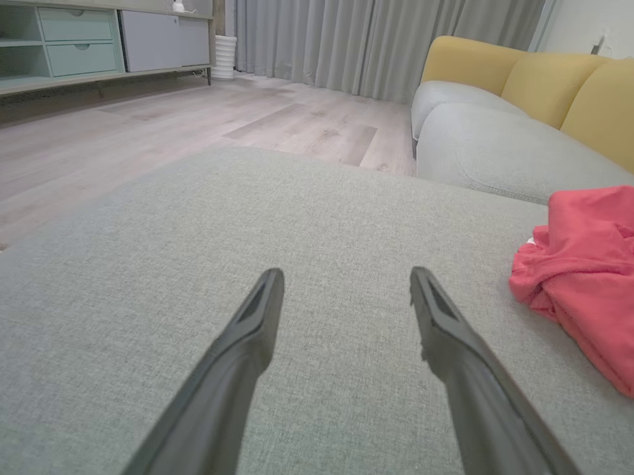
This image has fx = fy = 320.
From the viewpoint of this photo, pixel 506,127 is 39 inches away.
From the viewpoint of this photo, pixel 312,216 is 13 inches away.
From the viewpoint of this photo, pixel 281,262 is 10 inches away.
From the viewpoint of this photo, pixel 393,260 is 11 inches away.
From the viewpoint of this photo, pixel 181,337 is 8 inches away.
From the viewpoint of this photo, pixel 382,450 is 6 inches away.
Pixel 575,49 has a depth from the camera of 80 inches.
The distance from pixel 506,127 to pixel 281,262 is 41 inches.
